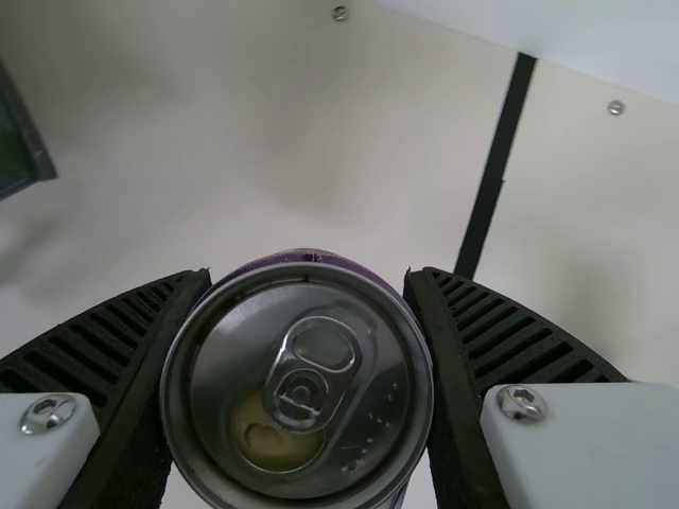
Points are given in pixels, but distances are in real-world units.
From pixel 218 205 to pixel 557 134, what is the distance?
30.0cm

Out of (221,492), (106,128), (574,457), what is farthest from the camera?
(106,128)

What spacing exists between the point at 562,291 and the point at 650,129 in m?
0.166

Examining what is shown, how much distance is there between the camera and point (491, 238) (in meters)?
0.355

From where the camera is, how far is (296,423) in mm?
82

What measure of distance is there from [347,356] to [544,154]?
34.4 cm

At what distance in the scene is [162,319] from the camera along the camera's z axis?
0.306 ft

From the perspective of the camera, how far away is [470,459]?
0.062m

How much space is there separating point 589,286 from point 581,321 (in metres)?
0.031

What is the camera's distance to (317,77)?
0.358 m

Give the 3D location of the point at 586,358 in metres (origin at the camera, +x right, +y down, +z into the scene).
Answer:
(0.046, 0.020, 0.077)

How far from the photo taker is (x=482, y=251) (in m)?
0.354

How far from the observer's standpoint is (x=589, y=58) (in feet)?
1.135

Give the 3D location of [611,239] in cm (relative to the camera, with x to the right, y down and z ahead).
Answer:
(23.6, -1.3, 35.9)

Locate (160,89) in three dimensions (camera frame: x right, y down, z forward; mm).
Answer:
(-153, -140, 353)

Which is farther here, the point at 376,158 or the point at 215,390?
the point at 376,158

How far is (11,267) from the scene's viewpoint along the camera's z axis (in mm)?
340

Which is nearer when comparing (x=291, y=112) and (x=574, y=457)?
(x=574, y=457)

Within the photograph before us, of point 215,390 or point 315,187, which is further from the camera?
point 315,187

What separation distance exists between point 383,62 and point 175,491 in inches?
15.66

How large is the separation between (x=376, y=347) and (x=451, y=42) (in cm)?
35.5

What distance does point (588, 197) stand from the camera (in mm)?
360

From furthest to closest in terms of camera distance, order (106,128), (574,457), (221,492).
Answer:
(106,128), (221,492), (574,457)
